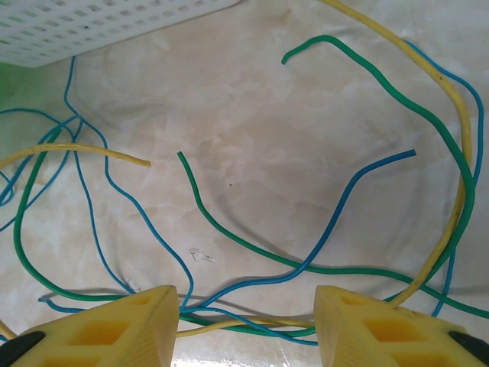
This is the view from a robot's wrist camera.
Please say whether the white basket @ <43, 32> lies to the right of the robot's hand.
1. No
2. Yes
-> 1
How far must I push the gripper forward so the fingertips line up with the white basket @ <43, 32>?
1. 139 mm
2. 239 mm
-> 1
